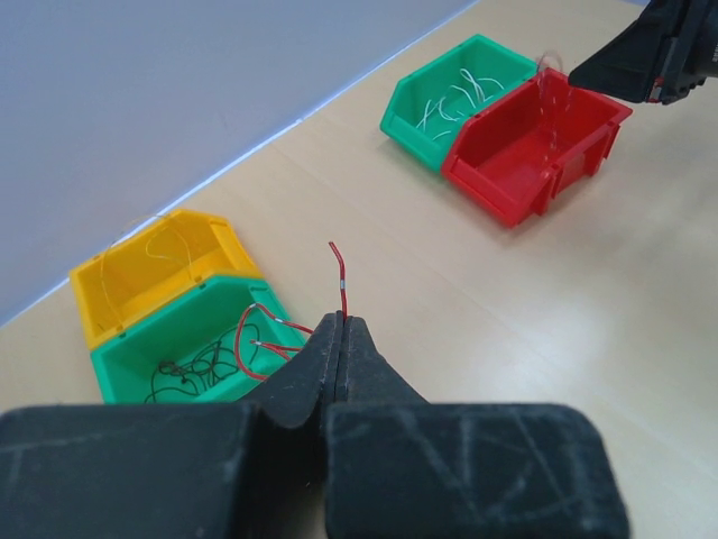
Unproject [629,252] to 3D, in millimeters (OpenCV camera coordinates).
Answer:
(288, -25, 468)

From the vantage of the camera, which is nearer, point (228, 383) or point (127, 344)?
point (228, 383)

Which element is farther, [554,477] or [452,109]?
[452,109]

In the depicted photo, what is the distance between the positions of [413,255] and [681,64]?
0.959 feet

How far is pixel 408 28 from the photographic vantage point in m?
0.737

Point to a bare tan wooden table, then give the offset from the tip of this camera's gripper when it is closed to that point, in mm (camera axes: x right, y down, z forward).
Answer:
[471, 314], offset (121, 25, 310)

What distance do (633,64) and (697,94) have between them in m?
0.315

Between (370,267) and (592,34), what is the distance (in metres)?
0.539

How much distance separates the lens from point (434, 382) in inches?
16.84

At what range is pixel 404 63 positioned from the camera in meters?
0.724

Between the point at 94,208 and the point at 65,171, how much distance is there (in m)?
0.060

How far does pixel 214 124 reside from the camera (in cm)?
60.6

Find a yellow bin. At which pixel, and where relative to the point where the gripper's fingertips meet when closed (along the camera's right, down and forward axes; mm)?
[135, 286], offset (-270, -3, 381)

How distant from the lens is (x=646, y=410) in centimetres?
38.2

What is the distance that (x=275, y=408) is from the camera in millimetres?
73

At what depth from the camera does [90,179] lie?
53.8 cm

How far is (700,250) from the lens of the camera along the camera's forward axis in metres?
0.455

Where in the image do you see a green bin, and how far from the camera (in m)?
(185,320), 0.448 m

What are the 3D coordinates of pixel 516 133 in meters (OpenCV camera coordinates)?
(0.199, -0.184, 0.563)

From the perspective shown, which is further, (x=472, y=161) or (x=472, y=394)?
(x=472, y=161)

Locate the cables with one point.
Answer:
[342, 286]
